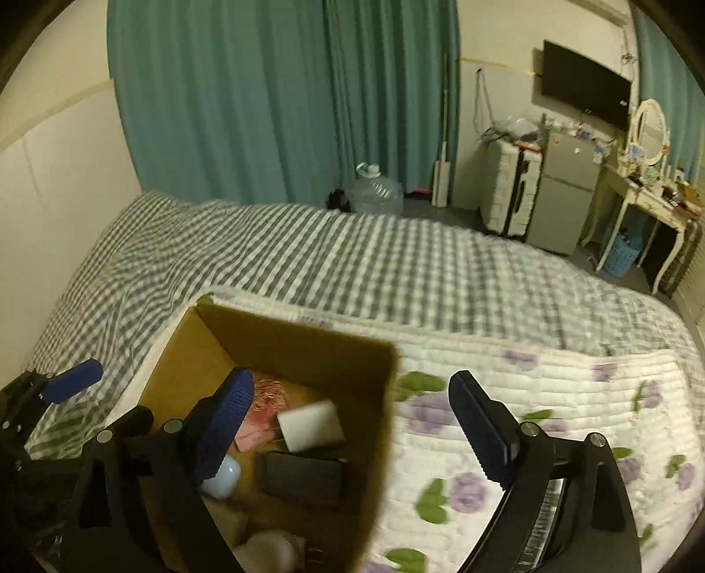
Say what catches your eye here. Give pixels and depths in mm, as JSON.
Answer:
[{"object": "white block", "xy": [311, 426], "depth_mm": 218}]

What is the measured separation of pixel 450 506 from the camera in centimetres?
17.9

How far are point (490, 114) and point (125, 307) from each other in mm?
2033

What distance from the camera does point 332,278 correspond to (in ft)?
1.137

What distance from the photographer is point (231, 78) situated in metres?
0.804

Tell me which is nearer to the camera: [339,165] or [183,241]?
[183,241]

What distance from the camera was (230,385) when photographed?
93mm

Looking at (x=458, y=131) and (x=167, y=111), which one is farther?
(x=458, y=131)

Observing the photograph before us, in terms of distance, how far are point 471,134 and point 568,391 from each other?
1862 mm

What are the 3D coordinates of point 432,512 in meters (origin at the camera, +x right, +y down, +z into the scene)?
(0.071, 0.192, 0.176)

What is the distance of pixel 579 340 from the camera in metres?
0.244

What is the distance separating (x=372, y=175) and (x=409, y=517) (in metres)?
1.438

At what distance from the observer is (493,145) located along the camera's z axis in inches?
50.31

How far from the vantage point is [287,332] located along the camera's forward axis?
0.203m

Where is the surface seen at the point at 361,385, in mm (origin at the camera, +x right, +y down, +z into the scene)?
(8, 79, 231)

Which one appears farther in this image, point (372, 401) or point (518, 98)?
point (518, 98)

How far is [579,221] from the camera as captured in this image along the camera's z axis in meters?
1.229

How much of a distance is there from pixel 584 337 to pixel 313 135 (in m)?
1.800
